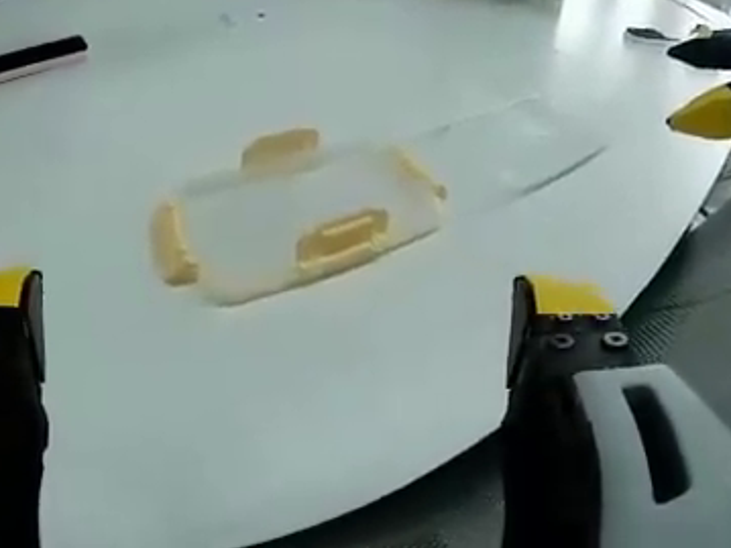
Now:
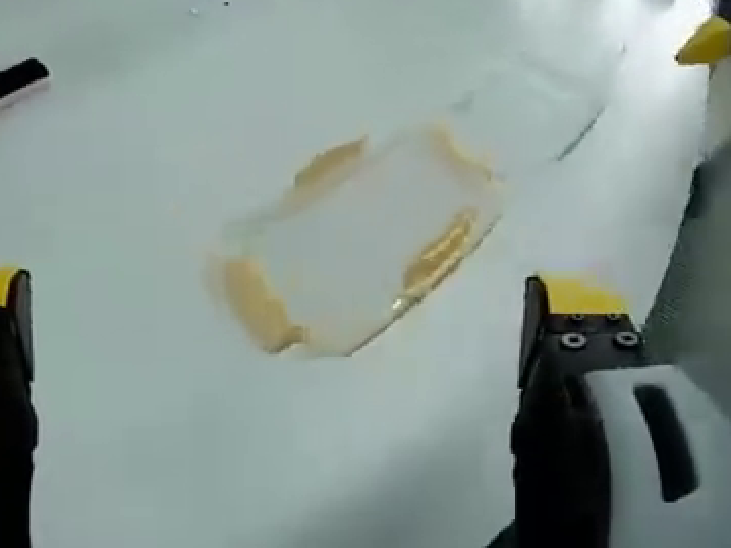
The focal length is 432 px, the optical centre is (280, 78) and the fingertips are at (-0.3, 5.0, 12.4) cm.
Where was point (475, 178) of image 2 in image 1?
[423, 191]
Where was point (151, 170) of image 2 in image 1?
[141, 134]
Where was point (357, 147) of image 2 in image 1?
[308, 140]
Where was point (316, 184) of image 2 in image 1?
[263, 166]
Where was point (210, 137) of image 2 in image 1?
[199, 118]
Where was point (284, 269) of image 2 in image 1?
[207, 225]
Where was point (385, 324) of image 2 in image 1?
[277, 290]
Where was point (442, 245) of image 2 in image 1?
[346, 227]
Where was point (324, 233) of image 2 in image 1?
[255, 205]
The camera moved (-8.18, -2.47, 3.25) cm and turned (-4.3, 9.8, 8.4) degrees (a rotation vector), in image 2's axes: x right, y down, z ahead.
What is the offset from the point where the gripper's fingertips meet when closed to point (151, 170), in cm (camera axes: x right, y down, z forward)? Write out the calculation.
Same point in image 1: (141, 134)
Lens distortion: small
Without the rotation = (141, 134) rotated by (4.3, -9.8, -8.4) degrees = (64, 131)
Disparity in x = 64 - 151 = -87 px
Pixels from centre = 64 - 280 = -216 px
Depth = (focal length · move right - pixels from centre · move ahead) / disparity = (432 · (-8.18) - (-216) · 3.25) / (-87) = (-3533.76 - (-702)) / (-87) = -2831.76 / (-87) = 32.5 cm
Right of the camera ≈ -10.2 cm
Down from the camera ≈ 7.3 cm
From the fingertips = (right, down, depth) - fingertips = (-10.2, 7.3, 32.5) - (-0.3, 5.0, 12.4) = (-9.9, 2.3, 20.1) cm
Between the fingers? no
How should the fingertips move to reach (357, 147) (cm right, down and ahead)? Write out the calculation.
Same point in image 1: (308, 140)
Lens distortion: small
Without the rotation = (308, 140) rotated by (4.3, -9.8, -8.4) degrees = (241, 108)
Disparity in x = 241 - 357 = -116 px
Pixels from centre = 241 - 280 = -39 px
Depth = (focal length · move right - pixels from centre · move ahead) / disparity = (432 · (-8.18) - (-39) · 3.25) / (-116) = (-3533.76 - (-126.75)) / (-116) = -3407.01 / (-116) = 29.4 cm
Right of the camera = (x - centre x) · depth / focal length = (357 - 280) · 29.4 / 432 = 5.2 cm
Down from the camera = (y - centre y) · depth / focal length = (147 - 78) · 29.4 / 432 = 4.7 cm
From the fingertips = (right, down, depth) - fingertips = (5.2, 4.7, 29.4) - (-0.3, 5.0, 12.4) = (5.5, -0.3, 17.0) cm
Between the fingers? no
